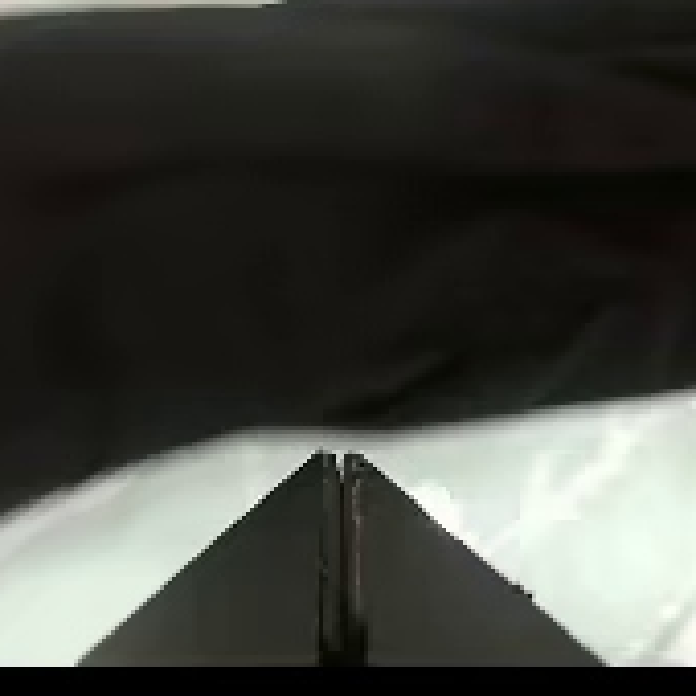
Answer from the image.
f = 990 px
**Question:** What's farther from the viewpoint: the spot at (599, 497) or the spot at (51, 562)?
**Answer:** The spot at (599, 497).

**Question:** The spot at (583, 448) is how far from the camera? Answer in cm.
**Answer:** 47.2 cm.

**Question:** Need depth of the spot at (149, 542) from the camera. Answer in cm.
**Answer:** 31.2 cm.

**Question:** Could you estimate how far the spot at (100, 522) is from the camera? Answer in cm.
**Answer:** 30.1 cm.

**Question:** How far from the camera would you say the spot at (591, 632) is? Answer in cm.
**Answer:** 48.1 cm.

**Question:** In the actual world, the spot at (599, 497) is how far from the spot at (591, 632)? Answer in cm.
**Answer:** 6.6 cm.

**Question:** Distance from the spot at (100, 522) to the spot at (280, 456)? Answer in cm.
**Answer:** 7.0 cm.

